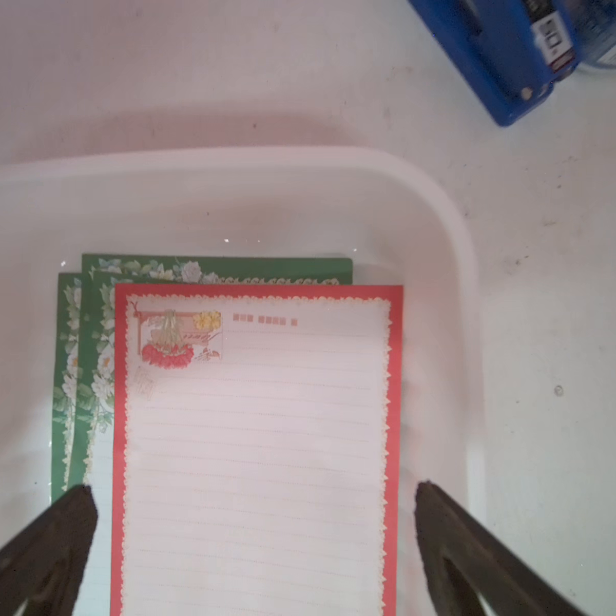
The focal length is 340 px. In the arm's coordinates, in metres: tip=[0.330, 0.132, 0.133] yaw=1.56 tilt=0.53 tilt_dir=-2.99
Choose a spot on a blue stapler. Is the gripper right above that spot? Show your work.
Blue stapler: pixel (508, 41)
Where the gripper would land: (278, 408)
Error right in the picture ~ 0.125 m
Error up in the picture ~ 0.188 m
Picture right, in the arm's axes = (cos(yaw), sin(yaw)) = (cos(1.56), sin(1.56)) = (0.011, 1.000)
Picture up, in the arm's axes = (-sin(yaw), cos(yaw)) = (-1.000, 0.011)
Move = error right * picture right + error up * picture up = 0.125 * (0.011, 1.000) + 0.188 * (-1.000, 0.011) = (-0.187, 0.127) m
Goal = tip + move = (0.330, 0.132) + (-0.187, 0.127) = (0.143, 0.259) m
Distance to move = sqrt((-0.187)**2 + 0.127**2) = 0.226 m
Lined up (within 0.02 m)? 0.226 >= 0.02, so no
